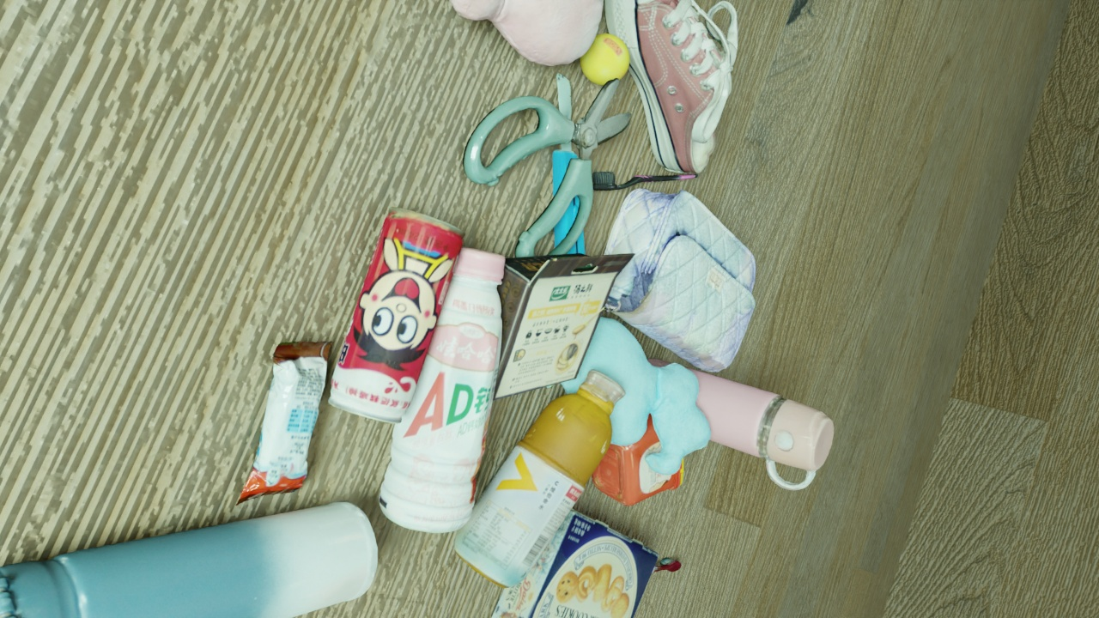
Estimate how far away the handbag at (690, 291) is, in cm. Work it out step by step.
Edge pixels: (685, 191), (685, 361)
Real size parallel to the image plane ≈ 16.8 cm
Size in the image = 361 - 191 = 170 px
Focal length ≈ 790 px
Depth = focal length · real size / size in the image = 790 · 16.8 / 170 = 78.1 cm
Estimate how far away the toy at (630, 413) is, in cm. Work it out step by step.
Edge pixels: (583, 359), (707, 445)
Real size parallel to the image plane ≈ 14.1 cm
Size in the image = √((707 - 583)² + (445 - 359)²) = 151 px
Depth = focal length · real size / size in the image = 790 · 14.1 / 151 = 73.8 cm
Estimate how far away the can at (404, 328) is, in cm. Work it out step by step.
Edge pixels: (429, 216), (359, 416)
Real size parallel to the image plane ≈ 13.8 cm
Size in the image = √((429 - 359)² + (416 - 216)²) = 212 px
Depth = focal length · real size / size in the image = 790 · 13.8 / 212 = 51.4 cm
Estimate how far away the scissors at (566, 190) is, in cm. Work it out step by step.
Edge pixels: (559, 74), (559, 255)
Real size parallel to the image plane ≈ 14.4 cm
Size in the image = 255 - 74 = 181 px
Depth = focal length · real size / size in the image = 790 · 14.4 / 181 = 62.9 cm
